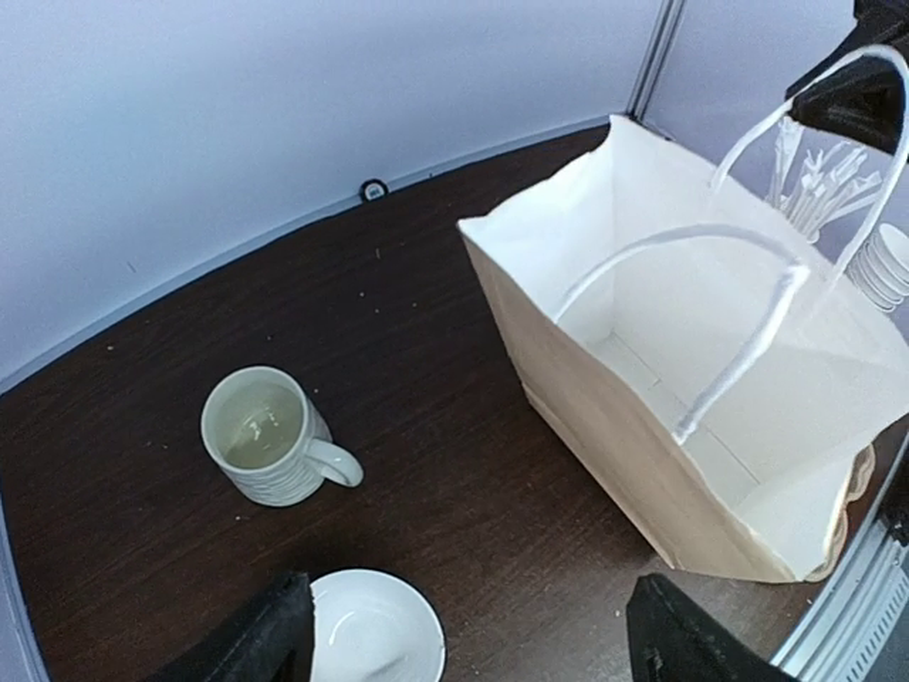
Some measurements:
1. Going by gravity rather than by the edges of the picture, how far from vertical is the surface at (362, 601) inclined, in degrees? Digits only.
32
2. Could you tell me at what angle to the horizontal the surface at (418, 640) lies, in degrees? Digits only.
61
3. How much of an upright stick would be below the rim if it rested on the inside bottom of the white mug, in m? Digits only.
0.075
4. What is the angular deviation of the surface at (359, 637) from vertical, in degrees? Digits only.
80
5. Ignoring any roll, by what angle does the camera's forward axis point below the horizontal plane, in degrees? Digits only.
57
